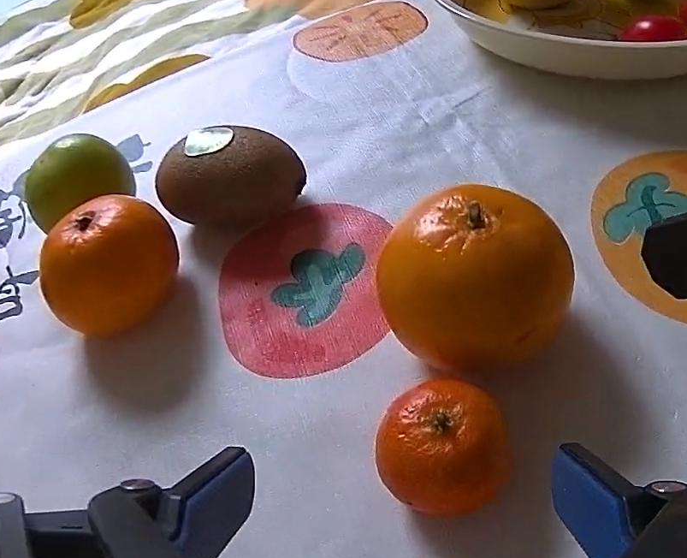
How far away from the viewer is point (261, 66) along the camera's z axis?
37.1cm

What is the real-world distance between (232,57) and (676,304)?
304 millimetres

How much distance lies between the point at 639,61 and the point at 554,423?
17.7 cm

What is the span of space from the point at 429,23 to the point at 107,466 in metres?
0.30

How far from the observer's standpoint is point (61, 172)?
267 mm

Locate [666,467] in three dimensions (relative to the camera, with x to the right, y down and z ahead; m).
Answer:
(0.094, 0.055, 0.164)

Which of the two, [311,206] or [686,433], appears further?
[311,206]

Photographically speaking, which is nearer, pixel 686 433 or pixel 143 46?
pixel 686 433

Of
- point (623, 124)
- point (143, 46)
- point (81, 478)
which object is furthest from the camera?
point (143, 46)

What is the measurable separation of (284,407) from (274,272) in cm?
6.2

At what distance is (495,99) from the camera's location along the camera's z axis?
298 mm

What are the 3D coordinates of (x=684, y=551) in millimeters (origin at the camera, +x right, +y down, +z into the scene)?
(45, 36, 71)

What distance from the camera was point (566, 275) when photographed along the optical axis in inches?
7.27

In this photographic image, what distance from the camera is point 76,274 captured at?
0.22 m

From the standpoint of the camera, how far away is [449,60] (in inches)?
13.03

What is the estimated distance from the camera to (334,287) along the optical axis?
24.0 centimetres

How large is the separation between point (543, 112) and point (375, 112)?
0.08m

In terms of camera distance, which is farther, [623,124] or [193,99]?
[193,99]

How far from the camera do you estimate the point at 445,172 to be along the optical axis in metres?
0.27

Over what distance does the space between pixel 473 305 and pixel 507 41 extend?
17.0 centimetres

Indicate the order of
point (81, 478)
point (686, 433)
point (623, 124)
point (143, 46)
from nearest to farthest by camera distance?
point (686, 433) < point (81, 478) < point (623, 124) < point (143, 46)

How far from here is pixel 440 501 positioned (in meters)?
0.16

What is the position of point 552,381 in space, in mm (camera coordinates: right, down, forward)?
(66, 32, 193)
